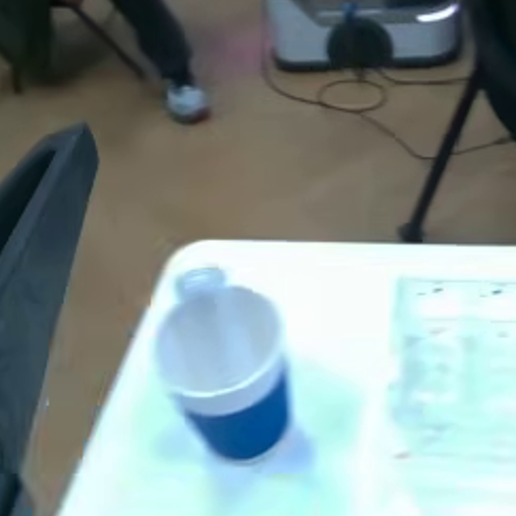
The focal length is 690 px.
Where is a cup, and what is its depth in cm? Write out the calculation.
Location: (219, 342)
Edge pixels: (215, 271), (229, 460)
Size in pixels = √((229 - 215)² + (460 - 271)²) = 190 px
Physical size ≈ 11.2 cm
Distance from the camera = focal length · physical size / size in pixels = 690 · 11.2 / 190 = 40.7 cm
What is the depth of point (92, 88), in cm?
224.6
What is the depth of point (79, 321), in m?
1.477
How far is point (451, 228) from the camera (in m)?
1.537
